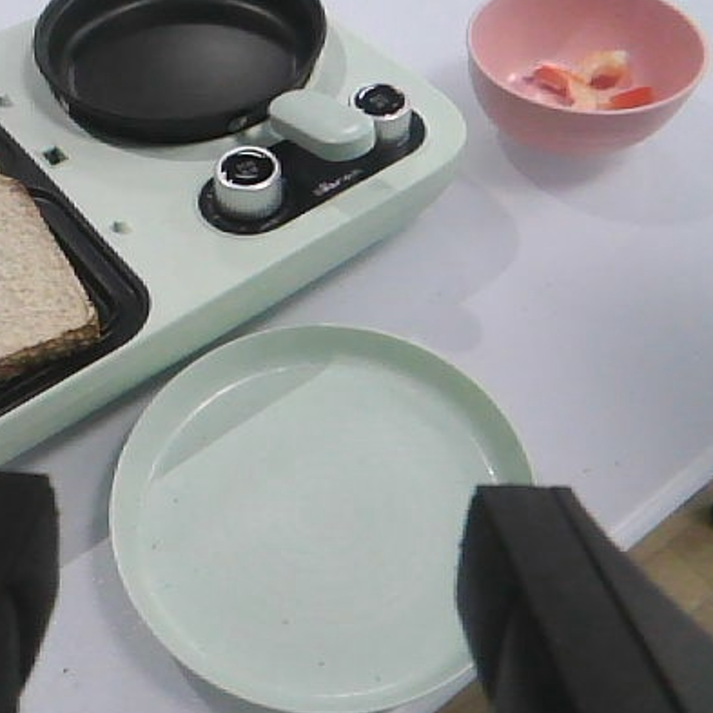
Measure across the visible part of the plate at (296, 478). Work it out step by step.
Physical size ≈ 18.0 cm
Opposite edges: (249, 698), (370, 331)
Size in pixels = √((370 − 249)² + (698 − 331)²) = 386 px
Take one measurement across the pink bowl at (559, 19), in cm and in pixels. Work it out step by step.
Physical size ≈ 13.2 cm
Opposite edges: (468, 66), (704, 66)
Size in pixels = 704 − 468 = 236 px
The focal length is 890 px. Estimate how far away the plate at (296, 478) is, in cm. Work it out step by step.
Depth = focal length × physical size ÷ size in pixels = 890 × 18.0 ÷ 386 = 41.5 cm
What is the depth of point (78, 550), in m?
0.396
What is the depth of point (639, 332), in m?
0.463
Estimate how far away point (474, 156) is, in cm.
54.9
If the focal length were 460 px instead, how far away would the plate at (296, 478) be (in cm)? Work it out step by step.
Depth = focal length × physical size ÷ size in pixels = 460 × 18.0 ÷ 386 = 21.5 cm
